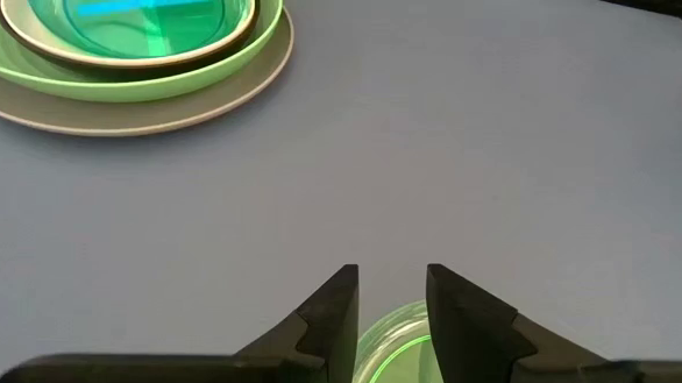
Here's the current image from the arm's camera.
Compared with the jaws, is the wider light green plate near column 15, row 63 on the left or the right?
Left, no doubt.
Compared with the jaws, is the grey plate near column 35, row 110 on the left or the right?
Left, no doubt.
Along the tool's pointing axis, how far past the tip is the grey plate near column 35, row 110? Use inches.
6.5 in more.
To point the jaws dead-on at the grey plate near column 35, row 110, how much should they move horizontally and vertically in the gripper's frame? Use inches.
Go 9.0 in left and 1.4 in up.
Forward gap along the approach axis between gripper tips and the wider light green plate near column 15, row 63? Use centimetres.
Around 17.6 cm forward.
